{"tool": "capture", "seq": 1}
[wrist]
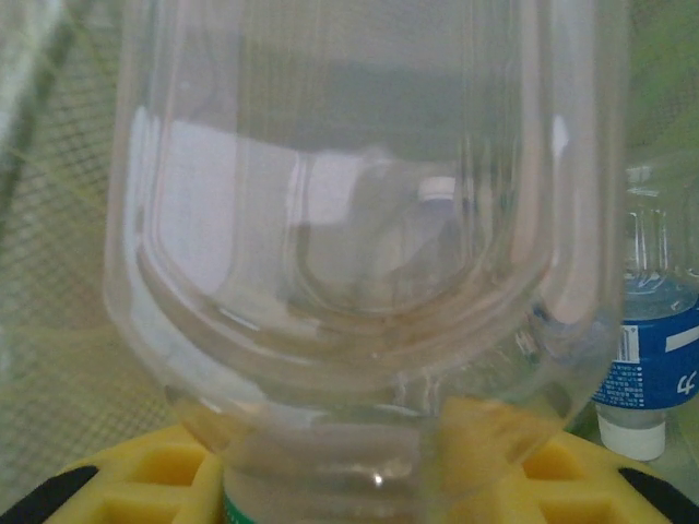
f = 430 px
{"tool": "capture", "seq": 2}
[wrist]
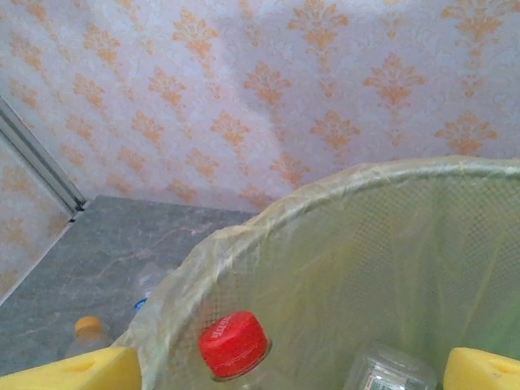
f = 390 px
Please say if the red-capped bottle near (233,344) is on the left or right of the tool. left
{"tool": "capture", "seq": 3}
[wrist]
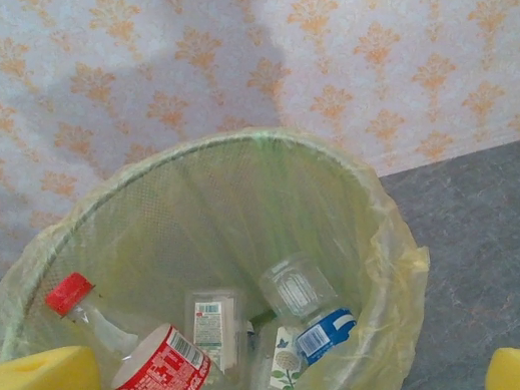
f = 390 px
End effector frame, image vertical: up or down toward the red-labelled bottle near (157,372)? Go down.
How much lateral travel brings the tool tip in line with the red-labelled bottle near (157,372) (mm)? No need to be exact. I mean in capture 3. Estimate: 98 mm left.
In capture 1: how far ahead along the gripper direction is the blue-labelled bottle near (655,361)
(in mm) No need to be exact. About 81 mm, forward only.
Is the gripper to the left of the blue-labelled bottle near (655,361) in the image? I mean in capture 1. yes
